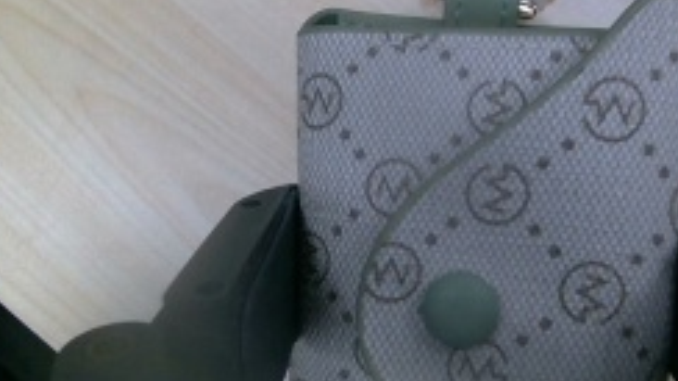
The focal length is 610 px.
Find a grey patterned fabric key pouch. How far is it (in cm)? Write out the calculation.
Pixel: (498, 129)
Endpoints: (306, 243), (672, 259)
Size in pixels = √((672 − 306)² + (259 − 243)²) = 366 px
Actual size ≈ 5.2 cm
Depth = focal length × actual size / size in pixels = 610 × 5.2 / 366 = 8.7 cm
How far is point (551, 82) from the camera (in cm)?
8.0
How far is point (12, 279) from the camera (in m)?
0.183
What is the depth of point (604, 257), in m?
0.079
